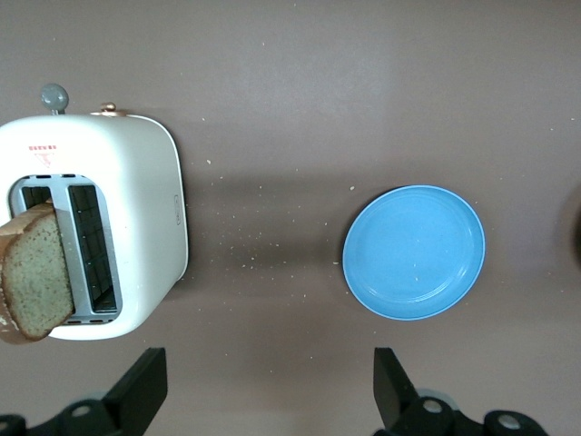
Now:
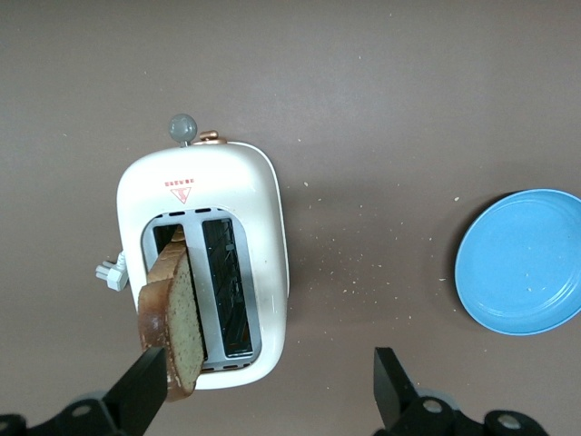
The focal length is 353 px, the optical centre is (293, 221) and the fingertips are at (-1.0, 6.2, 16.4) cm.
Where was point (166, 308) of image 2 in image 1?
[4, 258]
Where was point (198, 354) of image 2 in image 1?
[61, 306]
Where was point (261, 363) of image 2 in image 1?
[123, 320]
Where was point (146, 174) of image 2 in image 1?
[11, 137]
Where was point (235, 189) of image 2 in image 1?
[96, 159]
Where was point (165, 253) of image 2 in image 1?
[28, 212]
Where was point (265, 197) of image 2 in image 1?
[129, 169]
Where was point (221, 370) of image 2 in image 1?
[86, 323]
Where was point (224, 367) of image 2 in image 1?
[90, 321]
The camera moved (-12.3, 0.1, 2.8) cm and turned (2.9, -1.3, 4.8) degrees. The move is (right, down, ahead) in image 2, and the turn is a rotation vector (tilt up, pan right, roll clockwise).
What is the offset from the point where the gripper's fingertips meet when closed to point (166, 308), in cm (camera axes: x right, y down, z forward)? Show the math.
Match in image 1: (4, 258)
Lens distortion: small
Without the rotation = (4, 258) rotated by (-2.9, 1.3, -4.8) degrees = (20, 299)
Shift in x = 20 - 166 = -146 px
Pixels from centre = 20 - 293 = -273 px
Depth = (focal length × move right - pixels from centre × move ahead) / shift = (353 × (-12.3) - (-273) × 2.8) / (-146) = (-4341.9 - (-764.4)) / (-146) = -3577.5 / (-146) = 24.5 cm
Right of the camera = (x - centre x) × depth / focal length = (166 - 293) × 24.5 / 353 = -8.8 cm
Down from the camera = (y - centre y) × depth / focal length = (308 - 221) × 24.5 / 353 = 6.0 cm
From the fingertips = (right, down, depth) - fingertips = (-8.8, 6.0, 24.5) - (-1.0, 6.2, 16.4) = (-7.8, -0.2, 8.1) cm
Would the fingertips close on that exact spot? no
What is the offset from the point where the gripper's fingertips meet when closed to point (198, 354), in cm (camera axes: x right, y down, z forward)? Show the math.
Match in image 1: (61, 306)
Lens distortion: small
Without the rotation = (61, 306) rotated by (-2.9, 1.3, -4.8) degrees = (78, 343)
Shift in x = 78 - 198 = -120 px
Pixels from centre = 78 - 293 = -215 px
Depth = (focal length × move right - pixels from centre × move ahead) / shift = (353 × (-12.3) - (-215) × 2.8) / (-120) = (-4341.9 - (-602)) / (-120) = -3739.9 / (-120) = 31.2 cm
Right of the camera = (x - centre x) × depth / focal length = (198 - 293) × 31.2 / 353 = -8.4 cm
Down from the camera = (y - centre y) × depth / focal length = (354 - 221) × 31.2 / 353 = 11.8 cm
From the fingertips = (right, down, depth) - fingertips = (-8.4, 11.8, 31.2) - (-1.0, 6.2, 16.4) = (-7.4, 5.6, 14.8) cm
Would the fingertips close on that exact spot? no
